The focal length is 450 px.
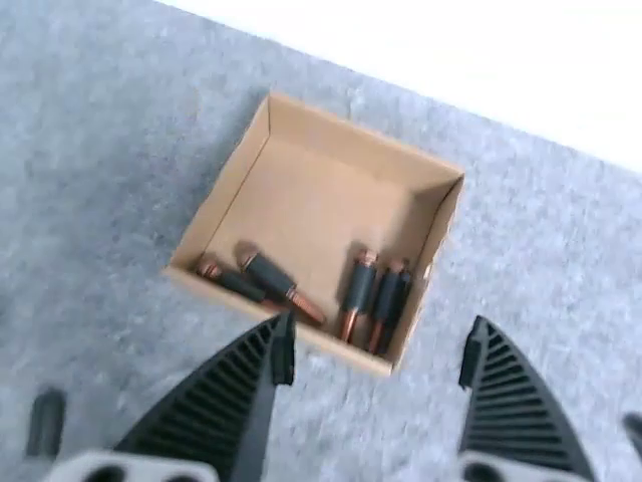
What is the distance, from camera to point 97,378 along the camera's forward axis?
0.295 meters

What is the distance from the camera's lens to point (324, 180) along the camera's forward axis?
0.357 m

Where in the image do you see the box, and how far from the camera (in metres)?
(311, 196), 0.352 metres

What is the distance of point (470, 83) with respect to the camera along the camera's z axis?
1.222 ft

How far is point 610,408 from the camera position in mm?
319

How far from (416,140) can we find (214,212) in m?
0.180

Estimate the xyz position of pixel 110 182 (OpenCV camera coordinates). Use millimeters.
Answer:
(-167, -45, 342)

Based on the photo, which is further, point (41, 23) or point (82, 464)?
point (41, 23)

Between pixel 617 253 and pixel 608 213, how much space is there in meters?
0.035

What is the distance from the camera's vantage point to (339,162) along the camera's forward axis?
1.188 feet

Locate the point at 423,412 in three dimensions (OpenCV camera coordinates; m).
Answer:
(0.062, 0.115, 0.307)

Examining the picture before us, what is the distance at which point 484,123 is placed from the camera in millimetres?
393

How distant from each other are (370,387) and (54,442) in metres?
0.198

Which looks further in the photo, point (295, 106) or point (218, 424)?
point (295, 106)

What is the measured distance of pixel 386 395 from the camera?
308 millimetres

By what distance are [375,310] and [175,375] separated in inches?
5.53

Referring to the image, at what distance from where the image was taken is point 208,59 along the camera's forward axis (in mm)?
388

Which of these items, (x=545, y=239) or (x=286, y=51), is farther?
(x=286, y=51)
